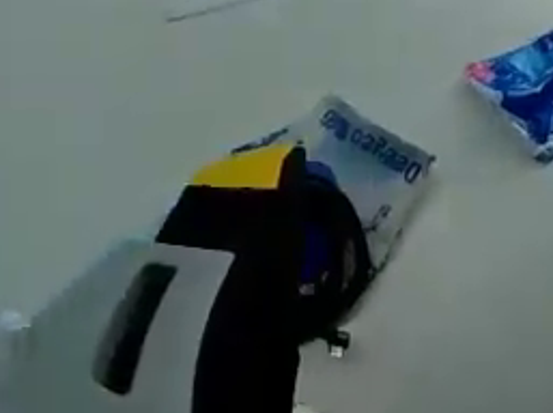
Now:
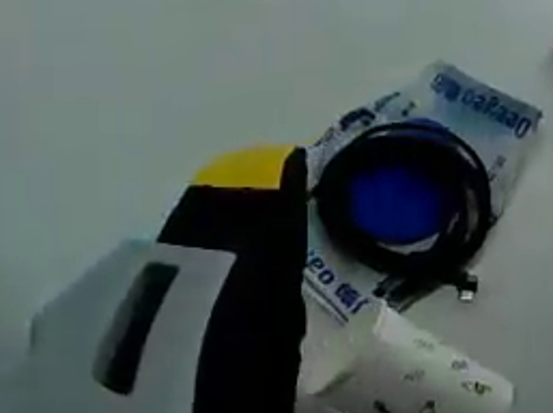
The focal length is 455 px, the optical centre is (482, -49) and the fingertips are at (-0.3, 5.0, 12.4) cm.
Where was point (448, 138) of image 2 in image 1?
[326, 185]
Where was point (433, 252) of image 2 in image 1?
[314, 300]
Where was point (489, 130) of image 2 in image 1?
[375, 174]
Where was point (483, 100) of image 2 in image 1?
[371, 140]
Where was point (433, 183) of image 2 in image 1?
[317, 228]
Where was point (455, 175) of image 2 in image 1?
[334, 222]
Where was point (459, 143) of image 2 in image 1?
[336, 191]
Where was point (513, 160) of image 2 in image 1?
[400, 208]
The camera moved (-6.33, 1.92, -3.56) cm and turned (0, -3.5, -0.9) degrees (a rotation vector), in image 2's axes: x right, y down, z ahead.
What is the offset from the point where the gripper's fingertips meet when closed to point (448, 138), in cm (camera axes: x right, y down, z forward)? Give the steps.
In image 1: (326, 185)
Lens distortion: too large to triangulate
Estimated depth ≈ 30.7 cm
Right of the camera ≈ -2.4 cm
Down from the camera ≈ 13.5 cm
From the fingertips = (right, down, depth) - fingertips = (-2.4, 13.5, 30.7) - (-0.3, 5.0, 12.4) = (-2.1, 8.5, 18.3) cm
Is that point where the fingertips would close? no
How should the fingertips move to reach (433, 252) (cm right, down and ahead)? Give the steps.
In image 1: (314, 300)
Lens distortion: too large to triangulate
Estimated depth ≈ 22.8 cm
Right of the camera ≈ -2.9 cm
Down from the camera ≈ 18.1 cm
From the fingertips = (right, down, depth) - fingertips = (-2.9, 18.1, 22.8) - (-0.3, 5.0, 12.4) = (-2.6, 13.1, 10.4) cm
Is that point where the fingertips would close? no
